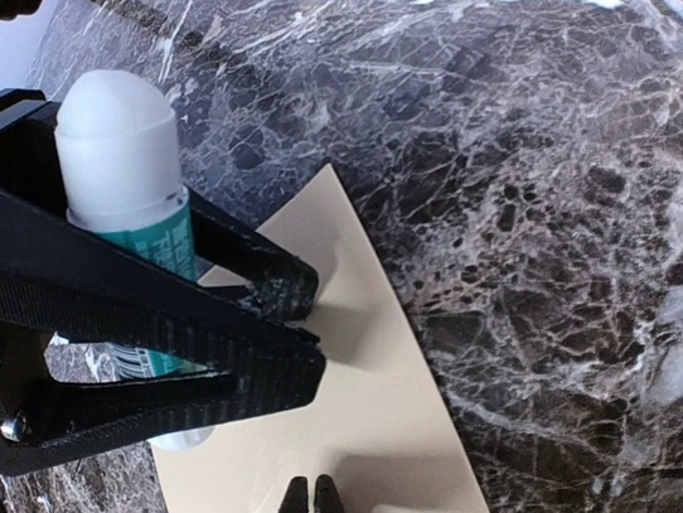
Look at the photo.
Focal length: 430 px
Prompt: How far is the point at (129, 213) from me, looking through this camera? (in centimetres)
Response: 6.3cm

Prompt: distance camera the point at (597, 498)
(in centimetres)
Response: 6.3cm

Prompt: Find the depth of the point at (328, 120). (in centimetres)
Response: 11.8cm

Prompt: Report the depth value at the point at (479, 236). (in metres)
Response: 0.088m

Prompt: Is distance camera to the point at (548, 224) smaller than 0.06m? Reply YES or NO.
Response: NO

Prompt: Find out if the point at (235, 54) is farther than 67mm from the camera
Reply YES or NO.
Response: YES

